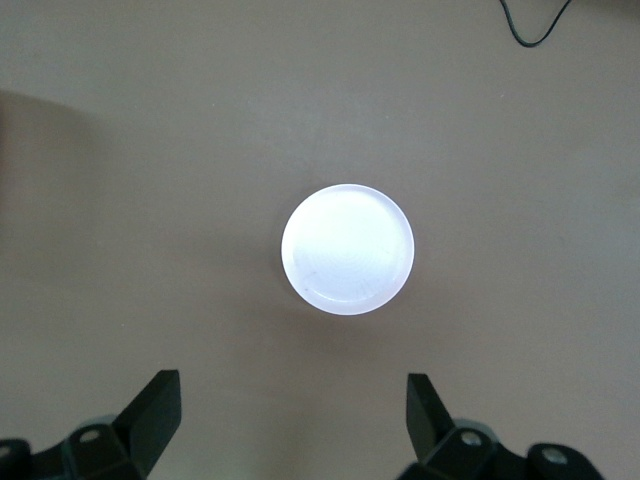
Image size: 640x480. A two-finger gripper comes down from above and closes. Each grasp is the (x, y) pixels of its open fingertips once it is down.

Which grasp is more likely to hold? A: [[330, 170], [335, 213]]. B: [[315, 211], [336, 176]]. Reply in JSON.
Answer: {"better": "A", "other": "slips"}

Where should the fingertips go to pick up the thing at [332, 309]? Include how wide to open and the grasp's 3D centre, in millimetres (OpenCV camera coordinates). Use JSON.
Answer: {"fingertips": [[382, 235], [414, 222]], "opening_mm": 48, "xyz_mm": [108, -18, 552]}

